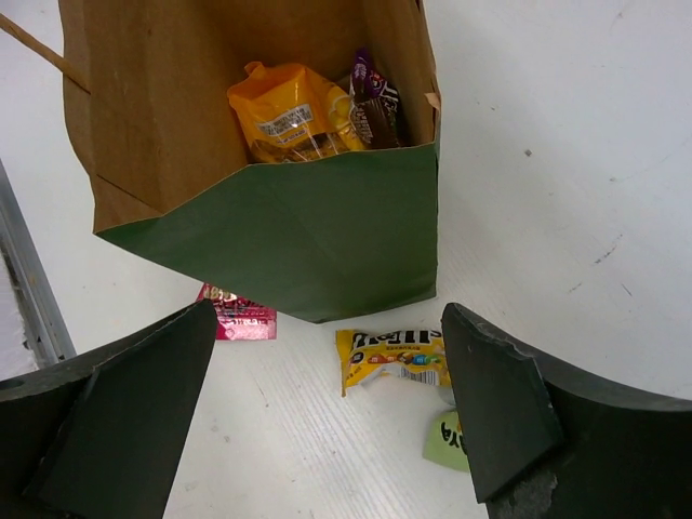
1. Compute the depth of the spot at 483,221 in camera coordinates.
37.8 cm
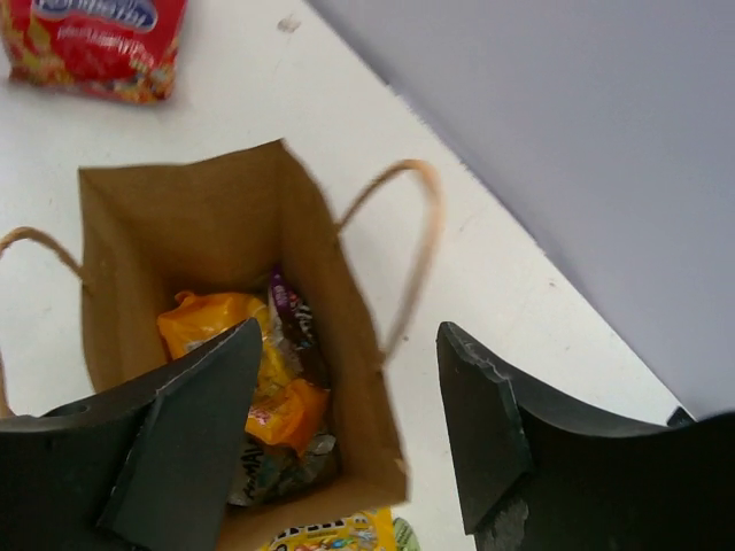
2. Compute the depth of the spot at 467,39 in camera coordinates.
49.2 cm
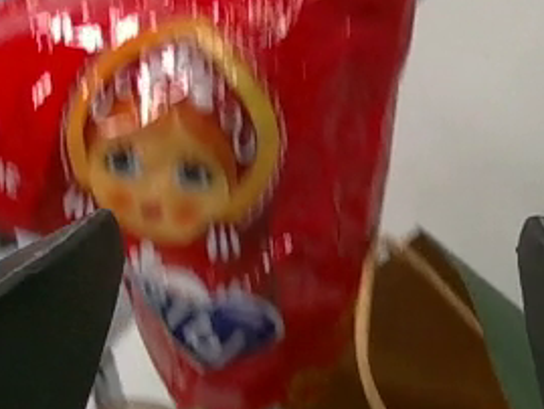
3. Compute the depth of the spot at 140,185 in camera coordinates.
24.0 cm
